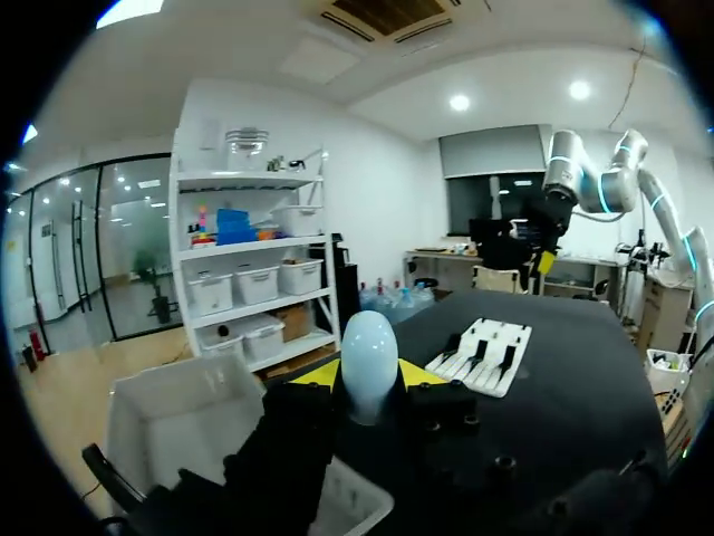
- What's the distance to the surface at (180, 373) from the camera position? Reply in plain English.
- Around 0.9 feet.
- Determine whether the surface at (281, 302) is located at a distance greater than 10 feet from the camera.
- no
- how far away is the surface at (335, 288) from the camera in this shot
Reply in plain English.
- Roughly 6.1 feet.
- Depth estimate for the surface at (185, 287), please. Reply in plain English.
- Depth: 4.5 feet.
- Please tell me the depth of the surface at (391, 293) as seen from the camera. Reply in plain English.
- 7.3 feet from the camera.
